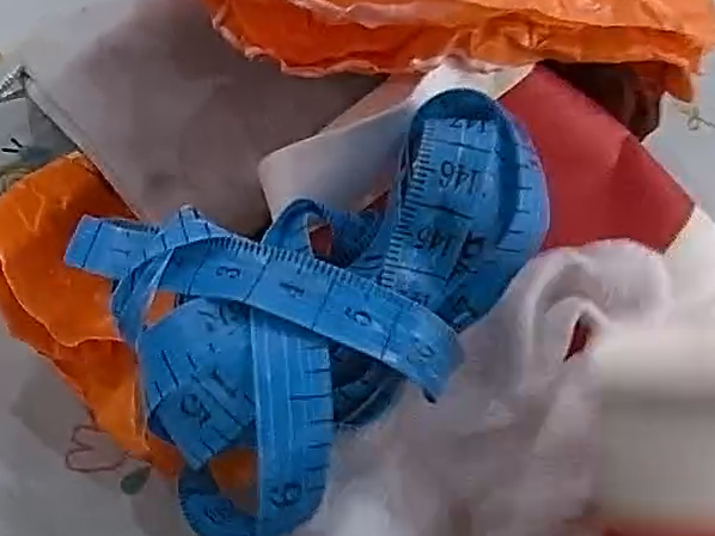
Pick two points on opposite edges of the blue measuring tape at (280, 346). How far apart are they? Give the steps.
Physical span ≈ 6.4 cm
Opposite edges: (142, 397), (547, 208)
Apparent span = sqrt((547 - 142)^2 + (397 - 208)^2) = 447 px
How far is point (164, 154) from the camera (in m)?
0.14
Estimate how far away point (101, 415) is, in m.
0.13
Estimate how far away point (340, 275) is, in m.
0.10
